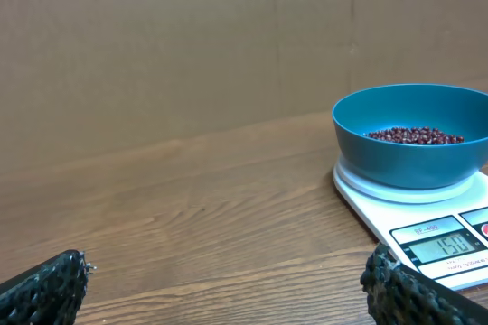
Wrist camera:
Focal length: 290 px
The left/right displacement of the bowl at (458, 109) relative to the tool tip is 27.1 cm right.
To bring the tool in line with the white scale at (446, 228), nudge it right.
Moving straight along its axis, the tool tip reaches the level of the bowl at (458, 109) after 26.9 cm.
The white scale at (446, 228) lies ahead of the gripper tips, along the gripper axis, by 15.0 cm.
